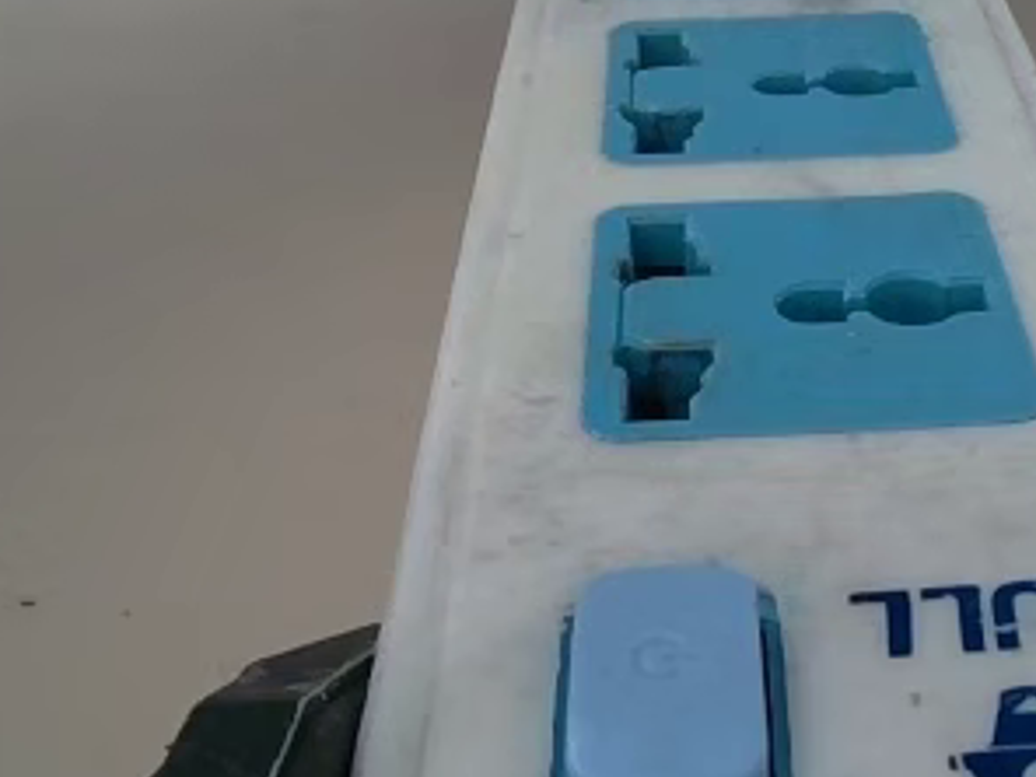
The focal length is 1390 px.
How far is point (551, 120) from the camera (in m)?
0.13
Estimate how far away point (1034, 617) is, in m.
0.08
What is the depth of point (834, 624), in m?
0.08
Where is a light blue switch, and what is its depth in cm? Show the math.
Location: (666, 719)
Edges: (565, 708), (768, 708)
Size in pixels = 768 - 565 = 203 px
Real size: about 1.0 cm
Depth = focal length * real size / size in pixels = 1390 * 1.0 / 203 = 6.8 cm
